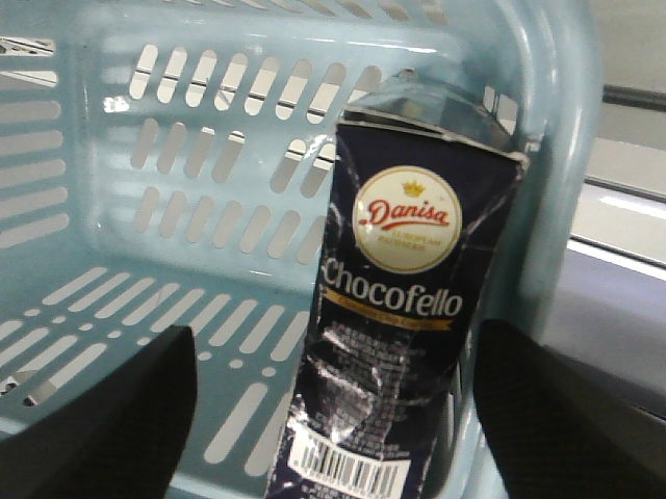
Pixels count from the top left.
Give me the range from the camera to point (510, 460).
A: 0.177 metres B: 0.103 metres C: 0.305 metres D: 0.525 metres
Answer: B
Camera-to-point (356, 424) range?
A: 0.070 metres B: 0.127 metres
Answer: B
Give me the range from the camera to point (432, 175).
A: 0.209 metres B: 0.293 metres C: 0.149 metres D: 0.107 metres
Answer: D
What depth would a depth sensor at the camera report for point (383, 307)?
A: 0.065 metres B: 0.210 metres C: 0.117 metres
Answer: C
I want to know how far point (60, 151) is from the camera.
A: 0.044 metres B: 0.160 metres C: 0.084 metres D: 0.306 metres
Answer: D
